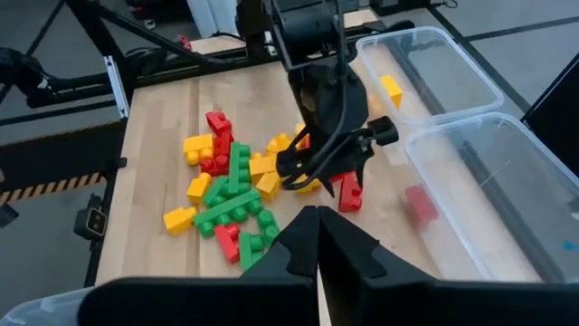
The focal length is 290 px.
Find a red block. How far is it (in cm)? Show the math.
Position in the image: (226, 232)
Edges: (227, 226), (227, 258)
Span in pixels = 258 - 226 = 32 px
True span ≈ 5.4 cm
Distance = focal length * true span / span in pixels = 290 * 5.4 / 32 = 48.9 cm
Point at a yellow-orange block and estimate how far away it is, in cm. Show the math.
Position in the image: (177, 218)
Edges: (165, 227), (196, 211)
Span in pixels = sqrt((196 - 165)^2 + (227 - 211)^2) = 35 px
True span ≈ 6.0 cm
Distance = focal length * true span / span in pixels = 290 * 6.0 / 35 = 49.7 cm
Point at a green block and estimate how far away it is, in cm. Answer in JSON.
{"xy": [266, 220], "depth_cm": 51.4}
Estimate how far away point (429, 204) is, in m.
0.456
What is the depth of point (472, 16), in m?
2.560
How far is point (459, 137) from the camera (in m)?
0.493
